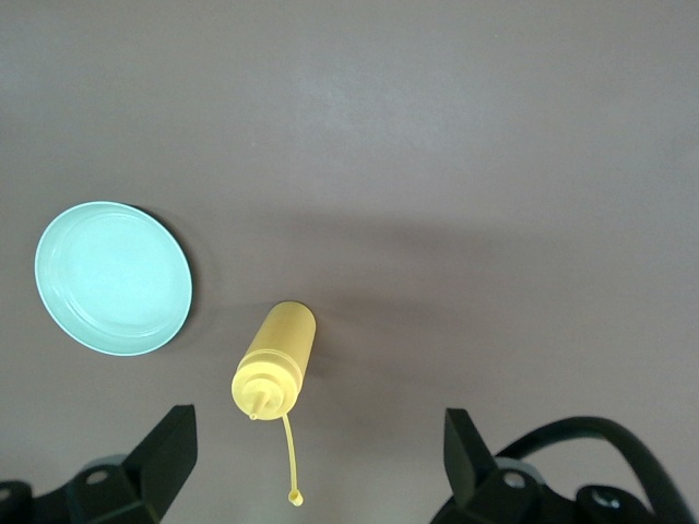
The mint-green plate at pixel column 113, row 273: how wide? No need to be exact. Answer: 19 cm
